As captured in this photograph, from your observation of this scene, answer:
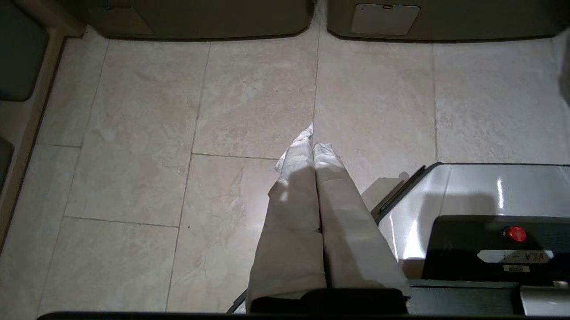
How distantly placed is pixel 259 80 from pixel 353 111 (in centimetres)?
29.7

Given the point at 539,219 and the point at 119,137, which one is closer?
the point at 539,219

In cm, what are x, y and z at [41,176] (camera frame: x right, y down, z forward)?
(-72.3, 4.0, 85.9)

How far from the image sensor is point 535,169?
50.8 centimetres

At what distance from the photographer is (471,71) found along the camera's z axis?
2.759 feet

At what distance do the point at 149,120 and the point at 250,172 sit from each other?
0.355 meters

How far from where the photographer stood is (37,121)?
0.883 m

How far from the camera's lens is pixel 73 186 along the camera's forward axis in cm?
84.6

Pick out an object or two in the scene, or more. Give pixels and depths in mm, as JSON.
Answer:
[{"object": "red button", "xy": [517, 233], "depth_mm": 488}]

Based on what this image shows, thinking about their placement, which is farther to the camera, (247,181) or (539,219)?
(247,181)

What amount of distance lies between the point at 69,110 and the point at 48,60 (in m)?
0.171

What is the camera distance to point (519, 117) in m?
0.800

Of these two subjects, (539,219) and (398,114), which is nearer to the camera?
(539,219)

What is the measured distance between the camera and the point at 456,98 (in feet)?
2.711

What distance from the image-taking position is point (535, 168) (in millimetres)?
508

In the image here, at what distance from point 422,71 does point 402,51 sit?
0.088 meters

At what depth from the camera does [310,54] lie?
0.889 meters

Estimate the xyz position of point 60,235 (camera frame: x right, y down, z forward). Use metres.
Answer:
(-0.631, 0.205, 0.814)
